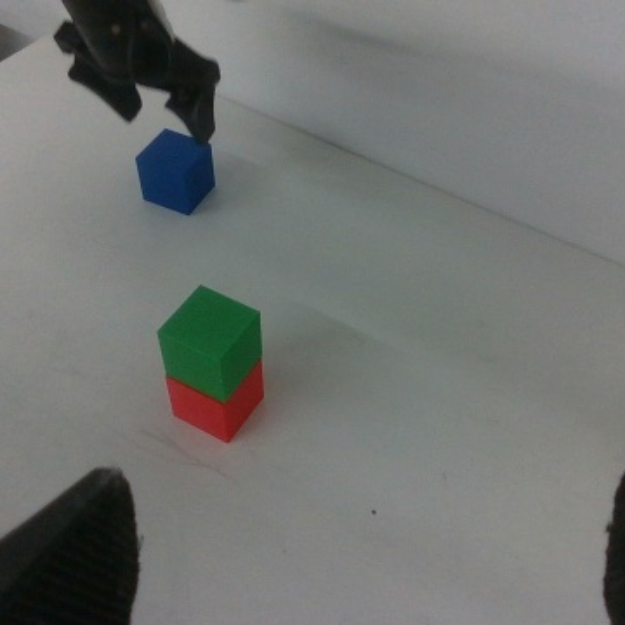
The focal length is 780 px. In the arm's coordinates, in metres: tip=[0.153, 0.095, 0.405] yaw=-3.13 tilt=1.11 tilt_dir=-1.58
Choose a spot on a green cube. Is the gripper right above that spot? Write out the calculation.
Green cube: pixel (207, 335)
Where the gripper would land: below the image
Offset right in the image ≈ -0.080 m
Offset up in the image ≈ 0.285 m
Image right, in the arm's axes = (cos(yaw), sin(yaw)) = (cos(-3.13), sin(-3.13)) = (-1.000, -0.012)
Image up, in the arm's axes = (-sin(yaw), cos(yaw)) = (0.012, -1.000)
Move = offset right × image right + offset up × image up = -0.080 × (-1.000, -0.012) + 0.285 × (0.012, -1.000) = (0.083, -0.284) m
Target = tip + move = (0.153, 0.095) + (0.083, -0.284) = (0.236, -0.189) m
Distance to move = √(0.083² + (-0.284)²) = 0.296 m
Lined up (within 0.02 m)? 0.296 ≥ 0.02, so no
